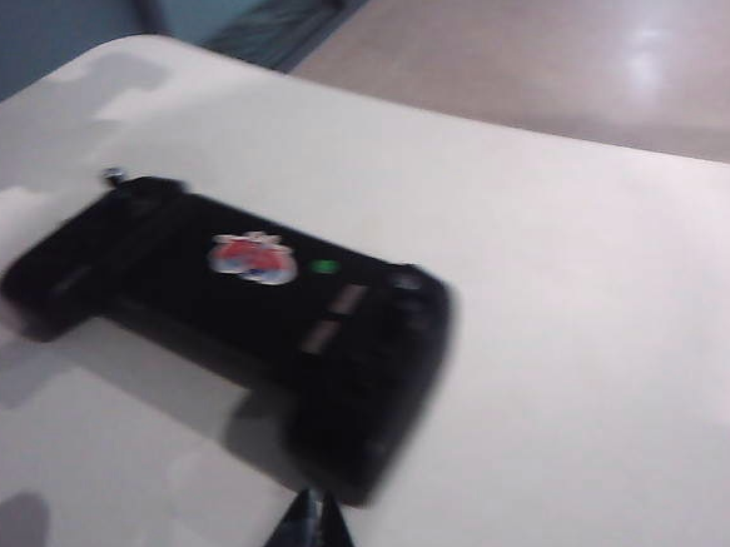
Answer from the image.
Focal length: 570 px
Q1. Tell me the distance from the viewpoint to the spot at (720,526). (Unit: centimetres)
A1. About 21.4 centimetres.

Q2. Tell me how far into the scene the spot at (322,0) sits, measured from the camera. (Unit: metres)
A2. 2.118 metres or so.

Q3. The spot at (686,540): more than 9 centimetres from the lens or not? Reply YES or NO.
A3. YES

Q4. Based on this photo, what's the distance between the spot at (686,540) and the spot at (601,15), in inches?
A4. That's roughly 91.1 inches.

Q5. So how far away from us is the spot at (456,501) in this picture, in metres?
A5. Somewhere near 0.229 metres.

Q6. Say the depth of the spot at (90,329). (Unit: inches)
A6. 12.0 inches from the camera.

